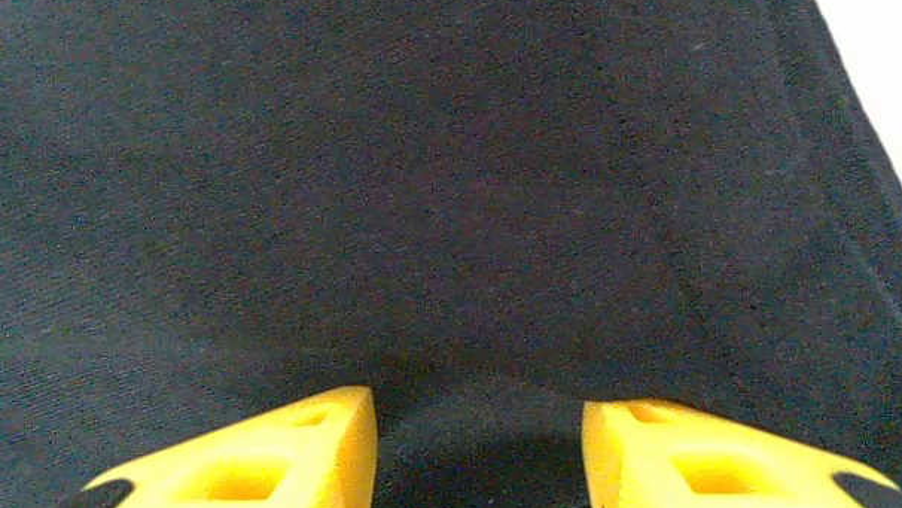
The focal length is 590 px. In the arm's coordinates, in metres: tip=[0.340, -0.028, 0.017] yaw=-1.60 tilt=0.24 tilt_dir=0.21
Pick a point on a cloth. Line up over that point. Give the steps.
Cloth: at (481, 130)
Where the gripper would land: (478, 414)
Error right in the picture ≈ 0.001 m
Error up in the picture ≈ 0.045 m
Picture right, in the arm's axes = (cos(yaw), sin(yaw)) = (cos(-1.60), sin(-1.60)) = (-0.029, -1.000)
Picture up, in the arm's axes = (-sin(yaw), cos(yaw)) = (1.000, -0.029)
Move = error right * picture right + error up * picture up = 0.001 * (-0.029, -1.000) + 0.045 * (1.000, -0.029) = (0.045, -0.002) m
Goal = tip + move = (0.340, -0.028) + (0.045, -0.002) = (0.385, -0.030) m
Length of the move = sqrt(0.045^2 + (-0.002)^2) = 0.045 m
Lined up before the move (within 0.02 m)? 0.045 >= 0.02, so no
